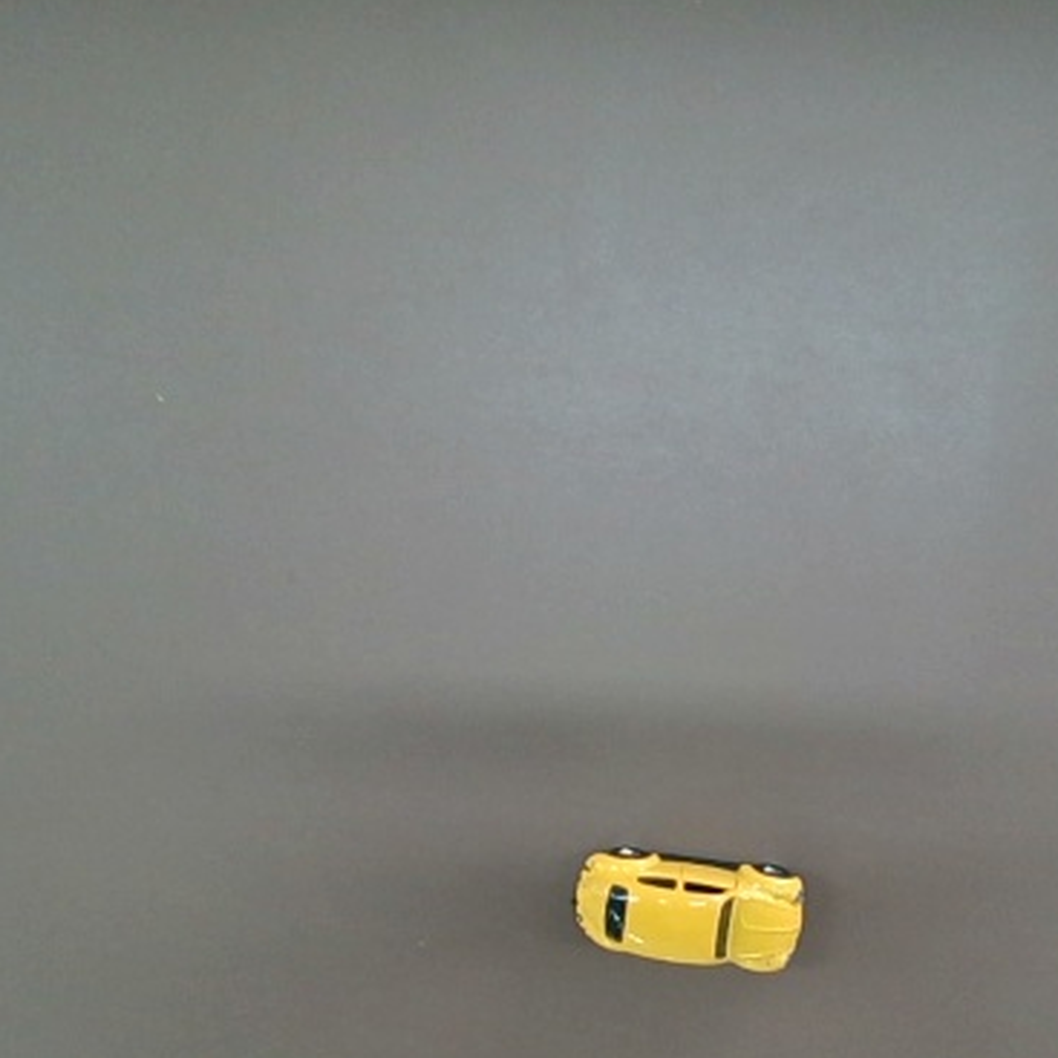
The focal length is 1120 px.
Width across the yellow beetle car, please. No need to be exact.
I'd estimate 5 cm.
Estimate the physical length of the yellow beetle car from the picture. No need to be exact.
I'd say 10 cm.
